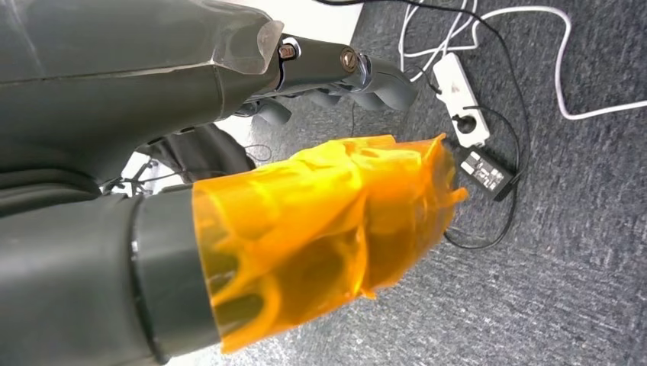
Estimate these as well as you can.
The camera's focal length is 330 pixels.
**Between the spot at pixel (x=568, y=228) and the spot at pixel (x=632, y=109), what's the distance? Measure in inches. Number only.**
7.3

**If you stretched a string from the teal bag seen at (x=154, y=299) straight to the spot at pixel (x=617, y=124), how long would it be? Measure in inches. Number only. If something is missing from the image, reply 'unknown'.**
unknown

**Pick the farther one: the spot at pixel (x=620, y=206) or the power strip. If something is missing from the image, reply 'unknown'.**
power strip

